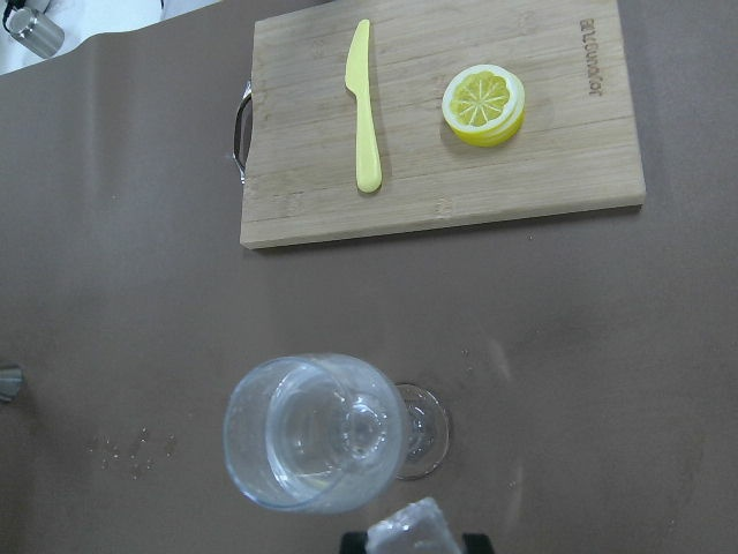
camera to the spot at pixel column 174, row 305 distance pls
Report lengths in metres. Roughly 0.505 metres.
How far into the scene is the spot at pixel column 125, row 144, counting from the camera (metres)? Roughly 0.583 metres.
Would the spot at pixel column 8, row 423 be farther from the viewpoint than the spot at pixel column 720, row 282? (yes/no) Yes.
Now find how far the spot at pixel column 125, row 144 is from the spot at pixel column 438, row 73. Report lengths in metres. Roughly 0.352 metres.
From the camera, how far is the spot at pixel column 95, row 453 (metres)? Roughly 0.493 metres.
What's the camera's distance to the spot at pixel column 438, row 73 (metres)? Roughly 0.455 metres.
Is the spot at pixel column 65, row 491 less than 0.24 metres from the camera? (yes/no) No.
how far away is the spot at pixel column 8, row 423 from the spot at pixel column 174, row 305
Report lengths in metres. Roughly 0.220 metres.
